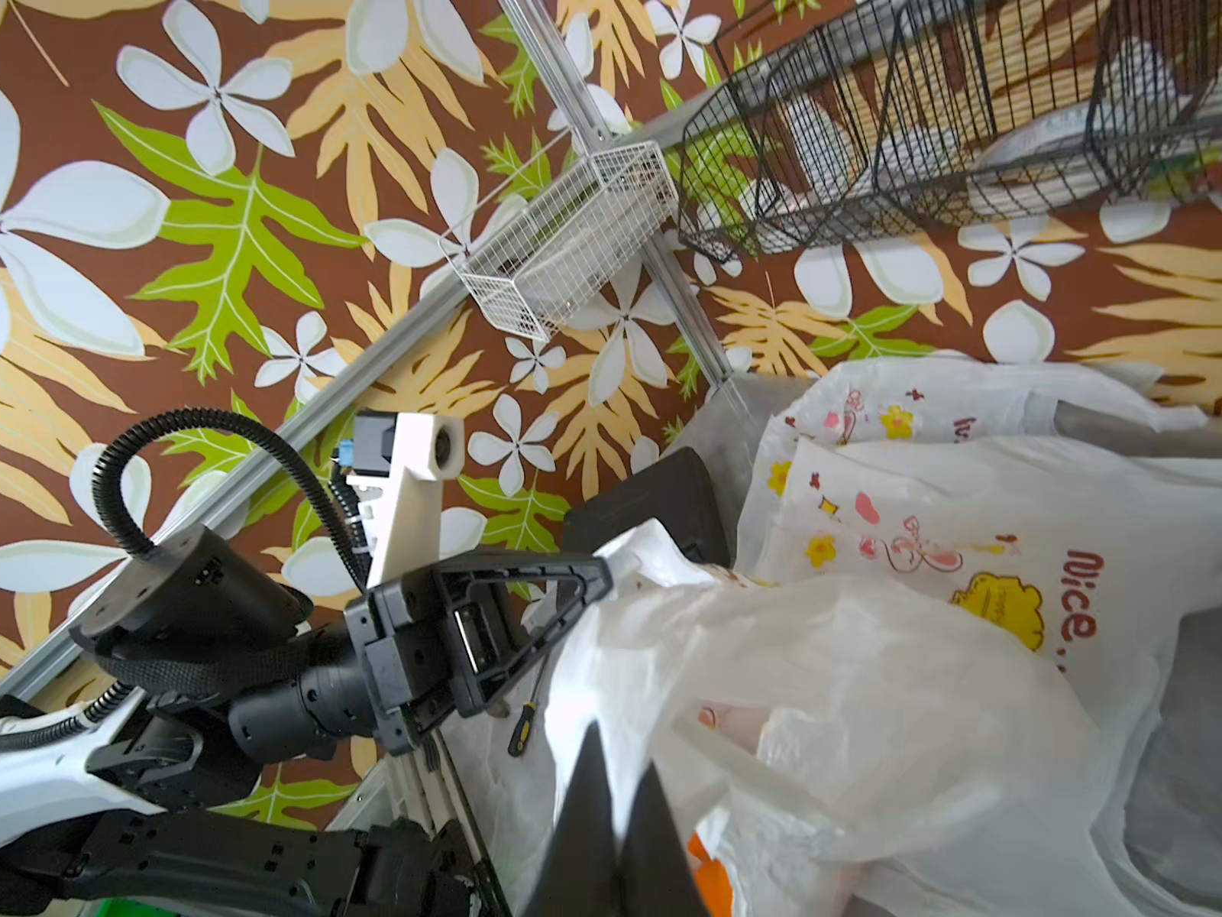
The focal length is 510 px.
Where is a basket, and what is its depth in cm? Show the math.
Location: (553, 256)
Opposite edges: (474, 299), (672, 187)
Span in the image = sqrt((672 - 474)^2 + (299 - 187)^2) = 227 px
Actual span ≈ 29.1 cm
Distance from the camera = focal length * actual span / span in the image = 510 * 29.1 / 227 = 65.4 cm
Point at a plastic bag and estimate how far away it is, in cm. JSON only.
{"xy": [1078, 542], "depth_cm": 39.6}
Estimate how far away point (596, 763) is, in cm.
8.0
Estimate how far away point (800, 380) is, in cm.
81.2
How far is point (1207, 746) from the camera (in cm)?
32.6
